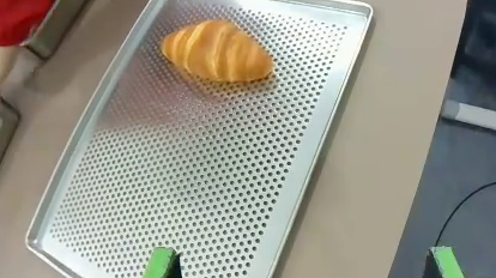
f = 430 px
Is the measured width of the golden croissant-shaped bread below 5 centimeters?
No.

In the image, is the golden croissant-shaped bread up or down from the perforated metal tray at (191, 165)?
up

